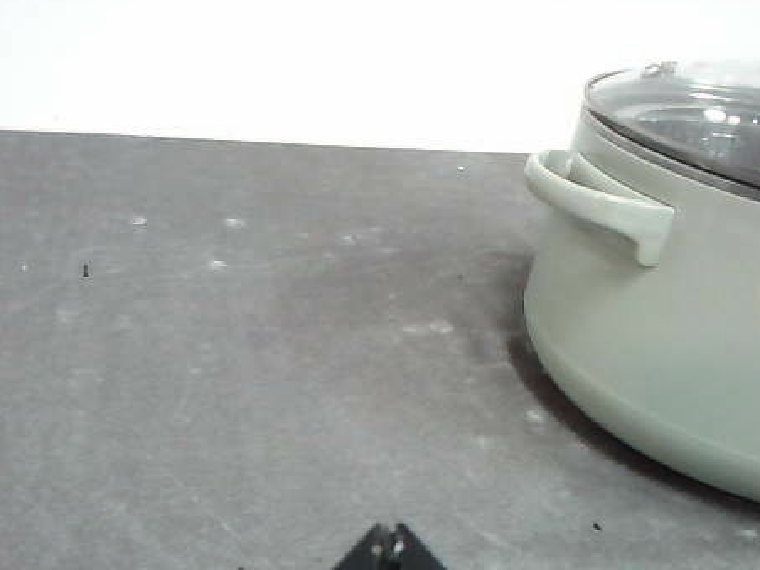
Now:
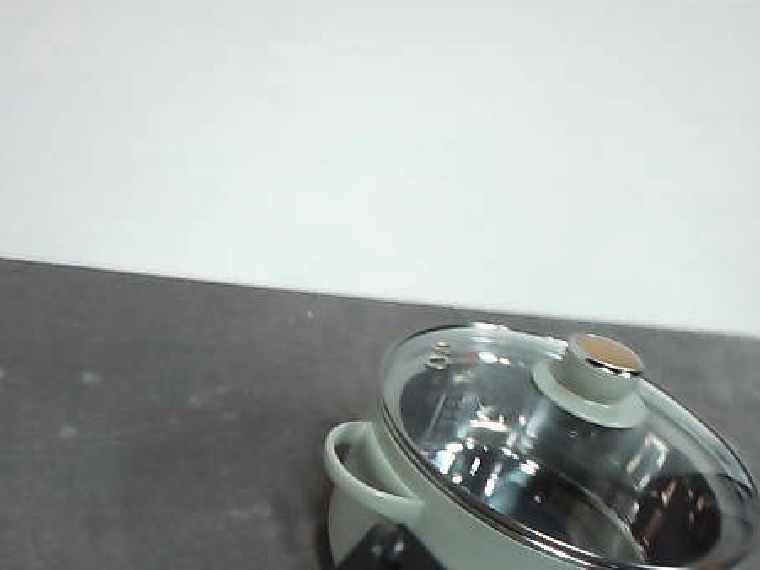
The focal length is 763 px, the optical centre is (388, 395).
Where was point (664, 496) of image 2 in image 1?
out of view
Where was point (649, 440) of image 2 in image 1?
out of view
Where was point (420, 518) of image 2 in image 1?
[671, 232]
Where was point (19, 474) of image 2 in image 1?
[168, 297]
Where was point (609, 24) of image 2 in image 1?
out of view
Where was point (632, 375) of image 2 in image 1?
out of view
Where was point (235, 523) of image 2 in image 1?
[411, 338]
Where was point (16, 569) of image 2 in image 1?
[173, 375]
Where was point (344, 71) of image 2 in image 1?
out of view
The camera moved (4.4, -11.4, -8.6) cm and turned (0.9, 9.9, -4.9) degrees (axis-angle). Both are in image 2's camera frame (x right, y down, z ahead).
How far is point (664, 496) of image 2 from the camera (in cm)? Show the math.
Match in image 1: out of view, so can't triangulate
Estimated depth ~ 52.1 cm
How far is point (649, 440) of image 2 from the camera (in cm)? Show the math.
Match in image 1: out of view, so can't triangulate
Estimated depth ~ 52.9 cm
